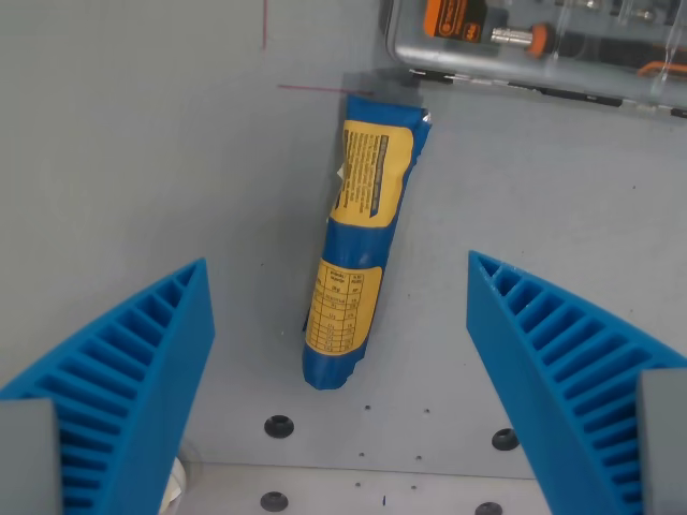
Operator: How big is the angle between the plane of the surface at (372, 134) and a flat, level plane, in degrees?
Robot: 26
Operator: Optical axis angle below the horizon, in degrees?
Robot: 65
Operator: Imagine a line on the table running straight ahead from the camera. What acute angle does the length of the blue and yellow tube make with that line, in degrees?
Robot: 14
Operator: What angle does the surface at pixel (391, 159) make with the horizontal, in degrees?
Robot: 5
